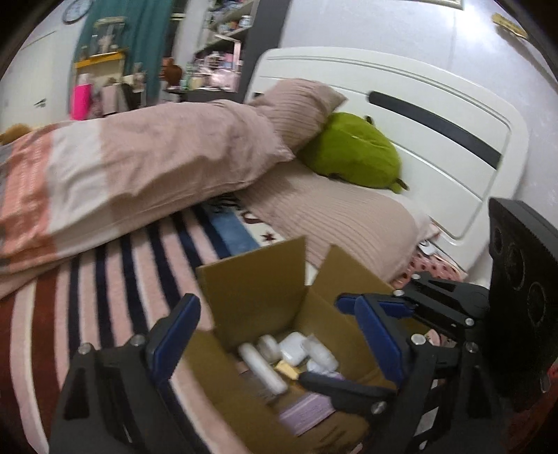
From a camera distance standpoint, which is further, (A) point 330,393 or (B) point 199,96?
(B) point 199,96

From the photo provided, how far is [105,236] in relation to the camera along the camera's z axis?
13.32 inches

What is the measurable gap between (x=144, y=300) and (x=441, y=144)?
0.857 metres

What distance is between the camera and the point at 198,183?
44.0 centimetres

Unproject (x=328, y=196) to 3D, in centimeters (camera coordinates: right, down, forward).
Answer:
(13.0, -10.3, 53.6)

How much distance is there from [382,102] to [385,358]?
0.822m

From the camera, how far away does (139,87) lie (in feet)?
5.037

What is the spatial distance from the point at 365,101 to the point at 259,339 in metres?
0.834

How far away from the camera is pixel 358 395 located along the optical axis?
80 millimetres

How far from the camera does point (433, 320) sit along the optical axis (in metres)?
0.112

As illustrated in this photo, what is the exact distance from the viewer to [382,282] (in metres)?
0.198

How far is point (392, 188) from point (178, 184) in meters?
0.585

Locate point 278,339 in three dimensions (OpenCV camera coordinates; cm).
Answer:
(0.1, 15.6, 29.8)

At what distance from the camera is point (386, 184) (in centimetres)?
57.2

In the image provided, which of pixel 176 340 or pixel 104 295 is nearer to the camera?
pixel 176 340

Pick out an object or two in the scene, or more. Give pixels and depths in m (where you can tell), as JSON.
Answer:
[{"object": "open cardboard box", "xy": [255, 297], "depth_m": 0.221}, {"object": "white tube", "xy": [262, 367], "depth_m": 0.226}, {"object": "clear plastic cup", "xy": [319, 351]}, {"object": "green plush", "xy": [352, 154], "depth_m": 0.553}, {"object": "white headboard", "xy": [419, 115], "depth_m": 0.508}]

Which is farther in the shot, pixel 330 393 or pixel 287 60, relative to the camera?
pixel 287 60

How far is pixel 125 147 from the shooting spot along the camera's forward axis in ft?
1.165
